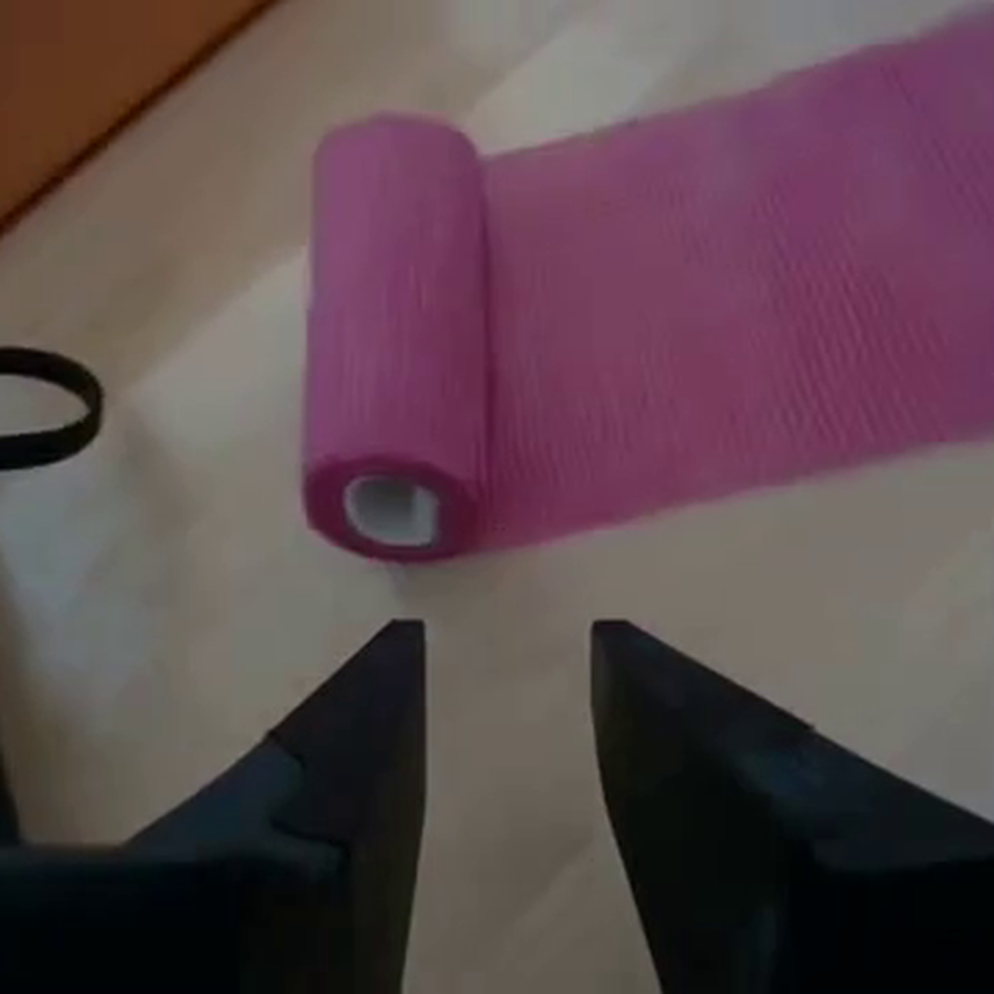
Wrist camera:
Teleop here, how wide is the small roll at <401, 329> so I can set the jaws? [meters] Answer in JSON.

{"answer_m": 0.036}

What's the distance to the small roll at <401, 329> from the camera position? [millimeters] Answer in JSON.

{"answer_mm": 177}

